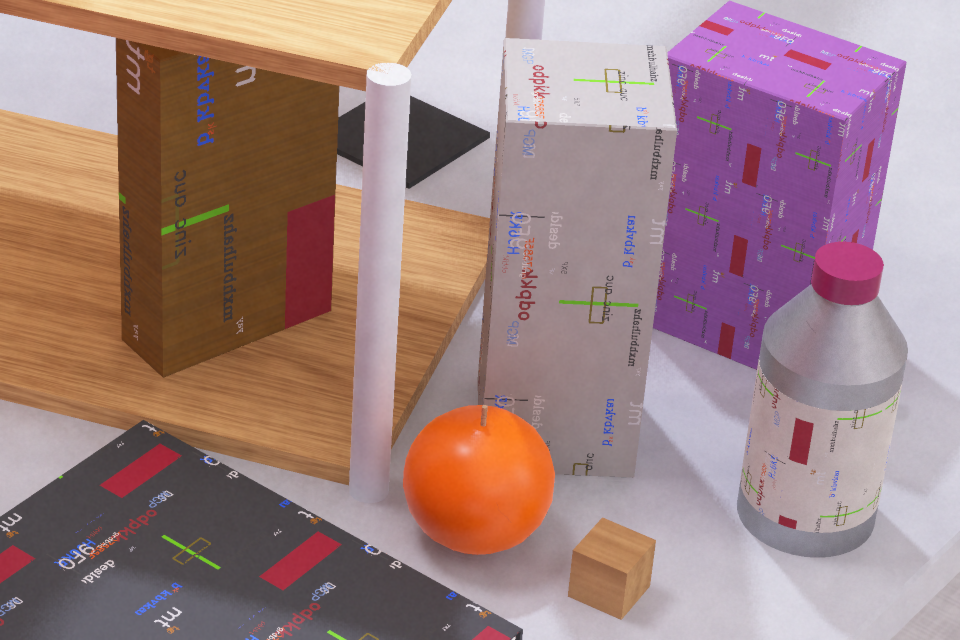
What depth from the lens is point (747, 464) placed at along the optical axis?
1217 mm

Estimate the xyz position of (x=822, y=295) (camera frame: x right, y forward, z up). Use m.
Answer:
(0.149, 1.157, 0.011)

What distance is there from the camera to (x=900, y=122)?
153.3 centimetres

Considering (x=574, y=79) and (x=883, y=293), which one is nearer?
(x=574, y=79)

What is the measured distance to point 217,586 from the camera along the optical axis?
1146mm

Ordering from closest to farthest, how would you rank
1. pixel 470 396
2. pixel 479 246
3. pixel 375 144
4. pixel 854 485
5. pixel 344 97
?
pixel 375 144 → pixel 854 485 → pixel 470 396 → pixel 479 246 → pixel 344 97

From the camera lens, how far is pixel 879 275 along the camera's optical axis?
1.152m

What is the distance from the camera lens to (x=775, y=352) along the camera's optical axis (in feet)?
3.842

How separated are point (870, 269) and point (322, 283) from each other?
0.966 ft

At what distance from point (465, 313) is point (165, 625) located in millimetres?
292

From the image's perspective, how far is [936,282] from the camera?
1402 mm

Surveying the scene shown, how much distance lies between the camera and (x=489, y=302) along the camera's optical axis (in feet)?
3.993

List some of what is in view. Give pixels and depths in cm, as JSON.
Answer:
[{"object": "bottle", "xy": [823, 410], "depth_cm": 116.6}]

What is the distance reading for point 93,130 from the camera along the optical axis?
145.2 centimetres

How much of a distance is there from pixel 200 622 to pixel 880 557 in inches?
12.44

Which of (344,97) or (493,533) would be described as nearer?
(493,533)

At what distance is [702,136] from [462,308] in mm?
156

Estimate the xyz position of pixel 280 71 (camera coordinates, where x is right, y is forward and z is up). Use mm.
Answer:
(-84, 1119, 105)
